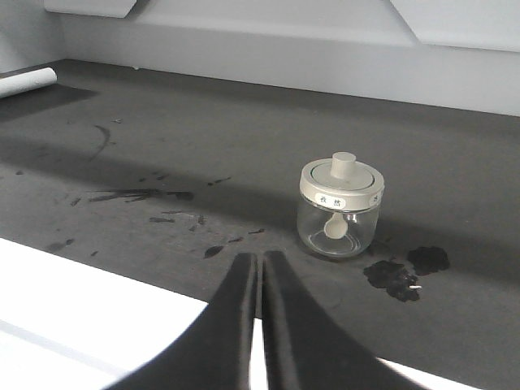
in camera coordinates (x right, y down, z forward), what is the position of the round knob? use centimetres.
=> (7.8, -1.5, 38.2)
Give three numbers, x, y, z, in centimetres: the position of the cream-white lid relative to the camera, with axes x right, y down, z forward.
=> (7.6, 0.0, 38.0)
